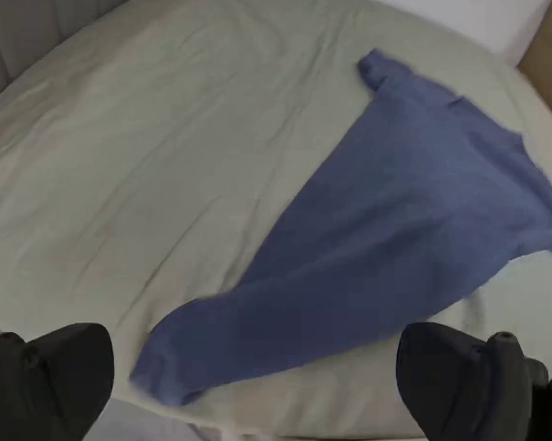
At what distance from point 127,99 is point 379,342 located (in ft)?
1.286

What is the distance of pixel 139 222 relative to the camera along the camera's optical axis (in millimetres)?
223

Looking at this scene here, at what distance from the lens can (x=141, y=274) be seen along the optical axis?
201 mm

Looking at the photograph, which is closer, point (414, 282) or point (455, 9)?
point (414, 282)

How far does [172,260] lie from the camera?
8.31 inches

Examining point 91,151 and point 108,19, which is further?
point 108,19

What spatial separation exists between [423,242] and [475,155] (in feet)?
0.688

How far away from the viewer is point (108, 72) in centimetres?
33.4

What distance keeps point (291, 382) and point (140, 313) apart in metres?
0.123

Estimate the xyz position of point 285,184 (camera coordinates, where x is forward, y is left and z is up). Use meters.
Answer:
(0.264, -0.009, 0.034)

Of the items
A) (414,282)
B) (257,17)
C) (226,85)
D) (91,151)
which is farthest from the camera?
(257,17)

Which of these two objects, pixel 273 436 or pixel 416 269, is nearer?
pixel 273 436

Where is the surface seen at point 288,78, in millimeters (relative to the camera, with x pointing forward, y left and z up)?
(360, -21, 201)

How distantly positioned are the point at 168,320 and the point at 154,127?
0.212 meters

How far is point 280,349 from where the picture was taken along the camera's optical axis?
0.188 m

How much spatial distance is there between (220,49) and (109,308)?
405 millimetres

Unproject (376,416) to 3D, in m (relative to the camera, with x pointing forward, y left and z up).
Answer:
(0.174, -0.080, -0.153)

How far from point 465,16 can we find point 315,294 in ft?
4.006

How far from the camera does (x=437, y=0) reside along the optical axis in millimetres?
706

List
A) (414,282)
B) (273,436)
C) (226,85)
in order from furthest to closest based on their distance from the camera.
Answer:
(226,85) → (414,282) → (273,436)

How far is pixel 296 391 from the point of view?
0.586ft

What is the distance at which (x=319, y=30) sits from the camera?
0.481 m

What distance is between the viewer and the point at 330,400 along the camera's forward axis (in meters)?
0.177
